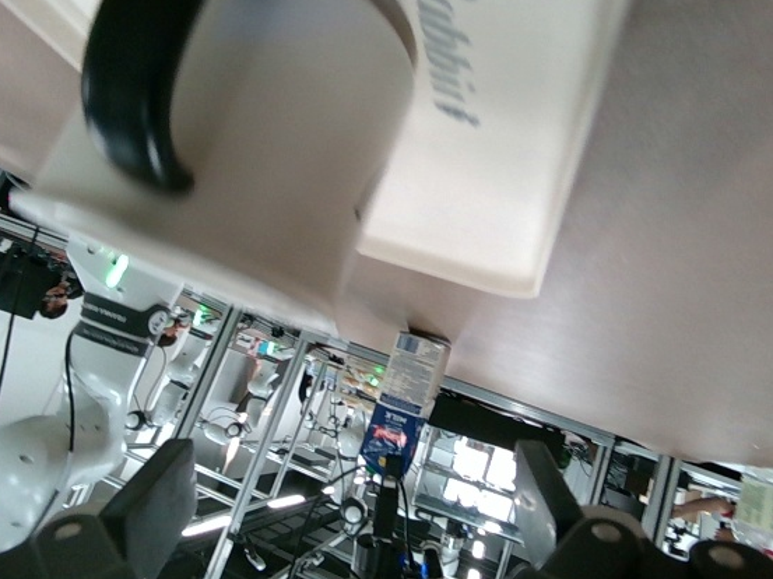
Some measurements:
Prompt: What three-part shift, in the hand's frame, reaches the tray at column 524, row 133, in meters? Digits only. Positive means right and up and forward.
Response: (0.058, 0.106, 0.035)

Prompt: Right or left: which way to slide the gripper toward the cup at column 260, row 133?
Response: left

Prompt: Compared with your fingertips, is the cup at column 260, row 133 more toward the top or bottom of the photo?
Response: top

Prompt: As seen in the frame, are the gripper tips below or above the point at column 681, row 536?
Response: above

